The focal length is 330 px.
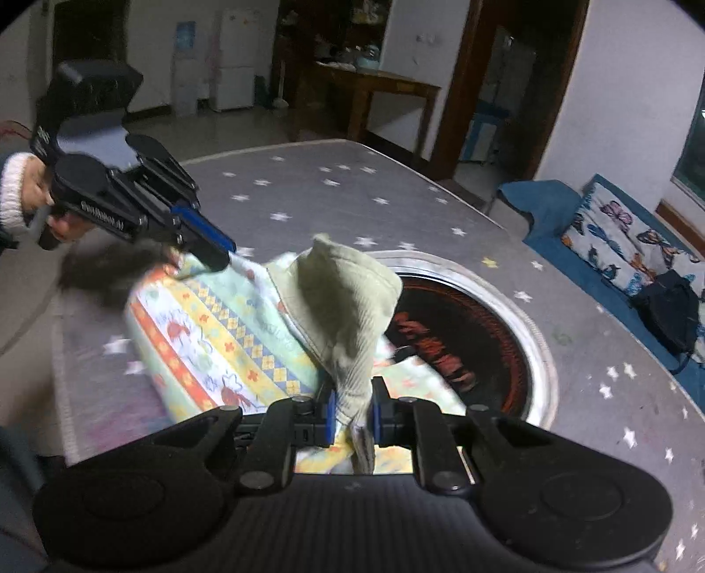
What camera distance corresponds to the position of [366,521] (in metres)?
0.046

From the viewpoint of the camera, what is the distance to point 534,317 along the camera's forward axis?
390 mm

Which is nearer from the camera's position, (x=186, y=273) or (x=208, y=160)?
(x=186, y=273)

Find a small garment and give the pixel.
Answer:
(220, 335)

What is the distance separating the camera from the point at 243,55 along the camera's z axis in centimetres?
308.9

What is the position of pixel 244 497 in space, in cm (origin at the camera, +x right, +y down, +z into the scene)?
(-2.1, 3.6, 5.1)

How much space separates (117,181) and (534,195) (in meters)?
1.403

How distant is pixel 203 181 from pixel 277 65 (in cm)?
446.5

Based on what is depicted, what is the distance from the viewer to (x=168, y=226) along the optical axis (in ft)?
0.642

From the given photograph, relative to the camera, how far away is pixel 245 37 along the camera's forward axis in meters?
2.914

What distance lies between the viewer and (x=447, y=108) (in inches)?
81.67

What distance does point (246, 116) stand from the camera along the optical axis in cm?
328.6

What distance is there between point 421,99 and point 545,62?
224.0 cm

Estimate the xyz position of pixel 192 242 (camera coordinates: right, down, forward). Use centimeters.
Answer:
(-12.2, -4.8, 22.0)

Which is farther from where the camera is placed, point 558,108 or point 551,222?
point 558,108

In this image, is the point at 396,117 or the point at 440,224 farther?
the point at 396,117

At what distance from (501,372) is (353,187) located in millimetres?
407

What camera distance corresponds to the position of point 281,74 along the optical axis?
361.1 cm
